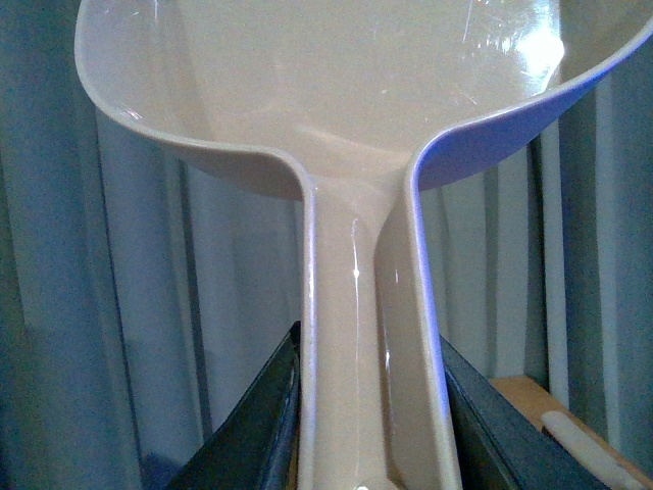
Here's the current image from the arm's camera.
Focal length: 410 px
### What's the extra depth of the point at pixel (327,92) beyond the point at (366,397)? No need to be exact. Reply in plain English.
In this image, the point at pixel (327,92) is behind the point at (366,397) by roughly 10 cm.

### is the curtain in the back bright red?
No, it's bluish grey.

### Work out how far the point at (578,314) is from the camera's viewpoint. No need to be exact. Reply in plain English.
The z-distance from the camera to the point at (578,314) is 71 cm.

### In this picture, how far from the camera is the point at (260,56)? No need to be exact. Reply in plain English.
In camera coordinates, the point at (260,56) has a depth of 19 cm.

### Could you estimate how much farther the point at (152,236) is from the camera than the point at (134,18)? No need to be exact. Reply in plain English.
Subtracting the depth of the point at (134,18) from that of the point at (152,236) gives 48 cm.

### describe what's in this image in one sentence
A glossy object with a narrow stem and a wide flared top fills the view between dark gripper fingers, with long curtains and a wooden surface behind it.

